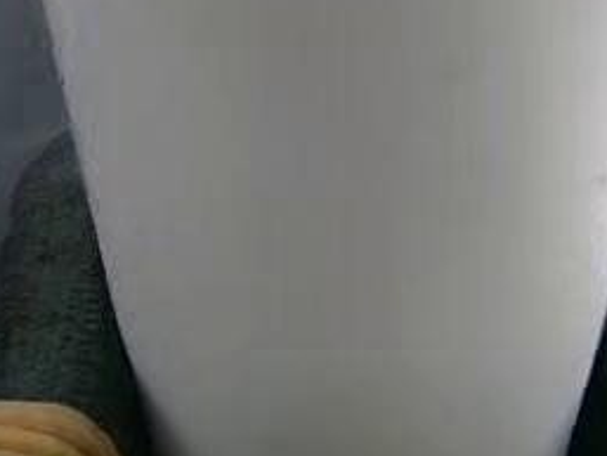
Distance between pixel (159, 440) and pixel (414, 315) please
Answer in cm.
Answer: 2.3 centimetres
Can you tell how far pixel (109, 324) is from the camera (cm)?
Answer: 6.6 centimetres
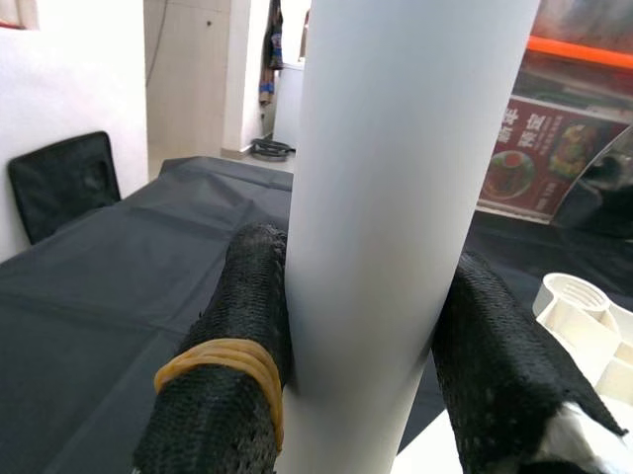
Distance between pixel (27, 229) and pixel (100, 430) please
Answer in cm.
Answer: 92.3 centimetres
Can you tell how far pixel (38, 221) is from the camera (cm)?
Answer: 97.1 centimetres
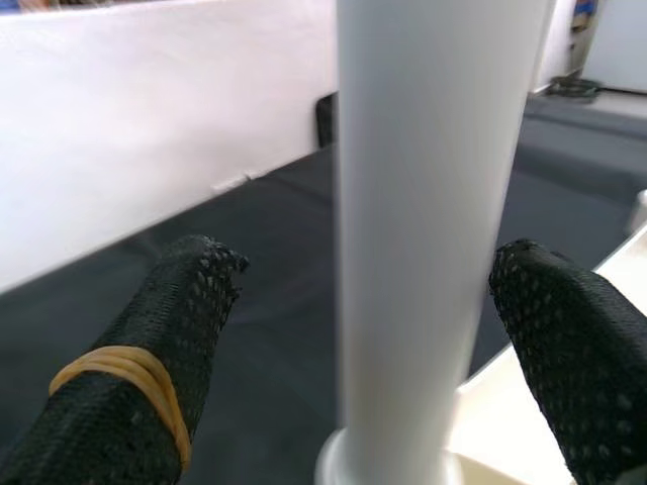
Distance between pixel (410, 91) and pixel (421, 268) please
Answer in cm.
Answer: 3.4 centimetres
Can you tell how far pixel (419, 239) is from the camera (cm)?
Answer: 7.6 centimetres
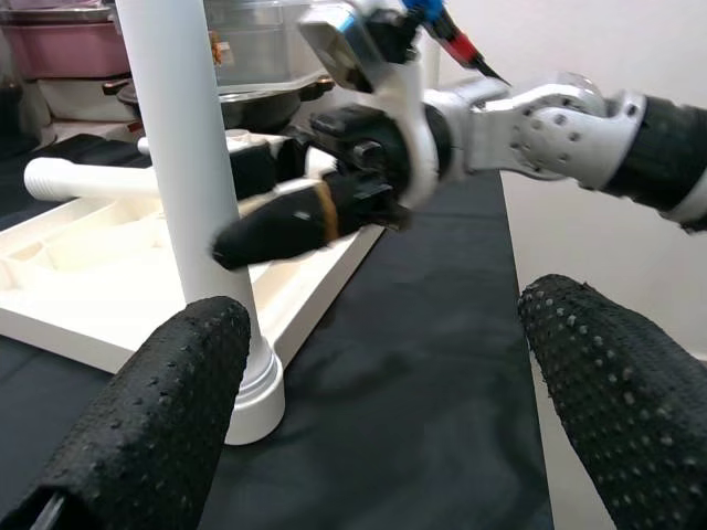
Distance between pixel (246, 165) and pixel (158, 126) please
Answer in cm.
Answer: 5.7 centimetres
Can you tell how far pixel (246, 165) is from the camera (cm)?
Answer: 24.6 centimetres
